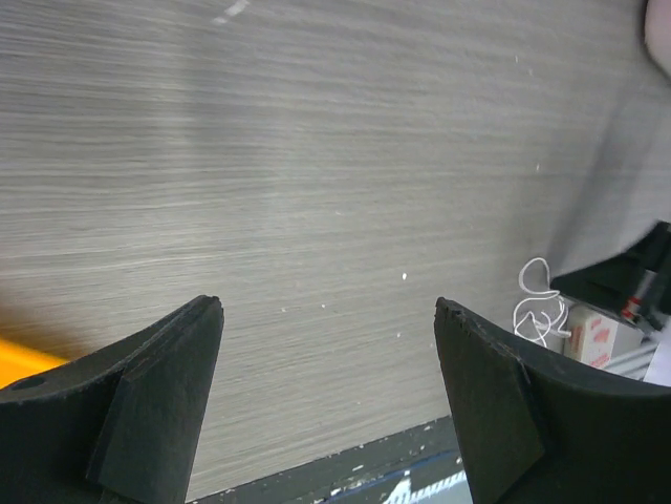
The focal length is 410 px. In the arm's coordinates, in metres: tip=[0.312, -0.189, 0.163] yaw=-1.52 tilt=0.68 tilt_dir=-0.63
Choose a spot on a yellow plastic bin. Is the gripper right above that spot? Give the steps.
Yellow plastic bin: at (19, 361)
Spot straight below the gripper: (225, 210)
Gap right in the picture ≈ -0.122 m
Gap up in the picture ≈ -0.062 m
Picture right, in the arm's axes = (cos(yaw), sin(yaw)) = (cos(-1.52), sin(-1.52)) = (0.051, -0.999)
Picture up, in the arm's axes = (-sin(yaw), cos(yaw)) = (0.999, 0.051)
Move = gap right * picture right + gap up * picture up = -0.122 * (0.051, -0.999) + (-0.062) * (0.999, 0.051) = (-0.068, 0.119) m
Goal = tip + move = (0.312, -0.189) + (-0.068, 0.119) = (0.244, -0.070) m
Length of the move = sqrt((-0.068)^2 + 0.119^2) = 0.137 m
Lined up (within 0.02 m)? 0.137 >= 0.02, so no
